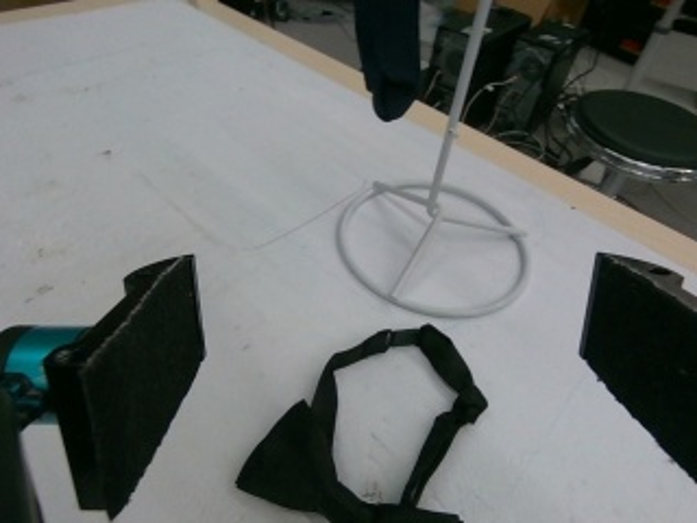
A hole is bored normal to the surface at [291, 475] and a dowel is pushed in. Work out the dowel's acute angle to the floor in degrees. 67
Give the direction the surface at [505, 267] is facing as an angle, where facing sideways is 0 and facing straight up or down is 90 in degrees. 90
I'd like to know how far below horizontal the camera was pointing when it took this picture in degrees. 45
